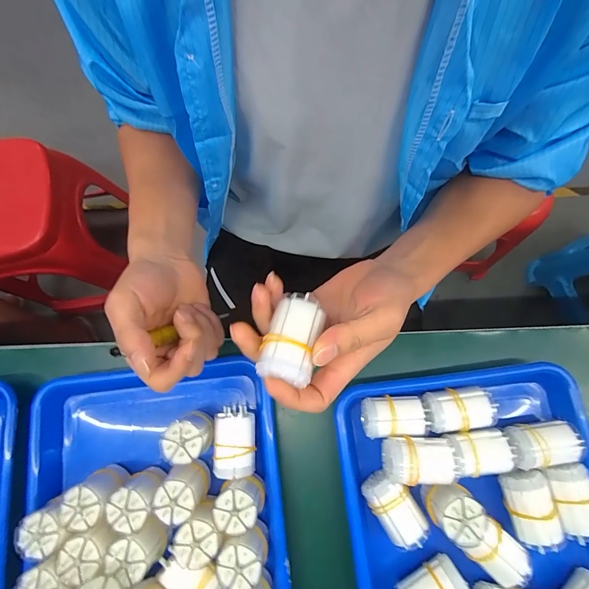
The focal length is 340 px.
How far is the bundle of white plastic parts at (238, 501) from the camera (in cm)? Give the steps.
Opposite edges: (237, 479), (237, 535)
True span ~ 5.2 cm
Span in the image = 535 - 479 = 56 px
Distance = focal length * true span / span in the image = 340 * 5.2 / 56 = 31.6 cm
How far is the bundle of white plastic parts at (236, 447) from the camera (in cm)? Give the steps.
Opposite edges: (233, 406), (233, 479)
True span ~ 7.5 cm
Span in the image = 479 - 406 = 73 px
Distance = focal length * true span / span in the image = 340 * 7.5 / 73 = 34.9 cm
